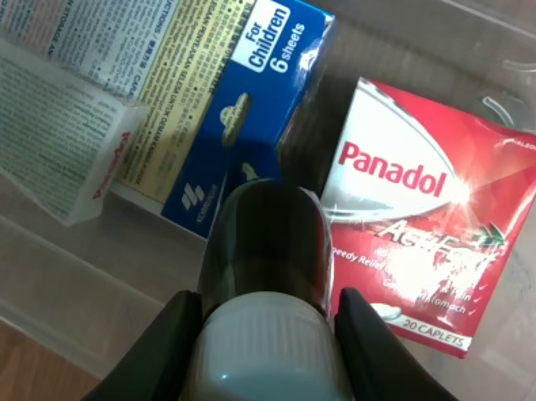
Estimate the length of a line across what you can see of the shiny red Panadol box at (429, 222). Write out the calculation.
Actual span ≈ 6.6 cm
Edge pixels: (326, 188), (510, 250)
Span in pixels = √((510 − 326)² + (250 − 188)²) = 194 px
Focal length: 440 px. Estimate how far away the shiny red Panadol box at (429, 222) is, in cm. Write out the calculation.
Distance = focal length × actual span / span in pixels = 440 × 6.6 / 194 = 15.0 cm
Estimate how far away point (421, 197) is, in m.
0.15
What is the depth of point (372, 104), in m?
0.15
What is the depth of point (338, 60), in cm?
18.9
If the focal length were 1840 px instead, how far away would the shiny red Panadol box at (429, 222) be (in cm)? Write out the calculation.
Distance = focal length × actual span / span in pixels = 1840 × 6.6 / 194 = 62.6 cm
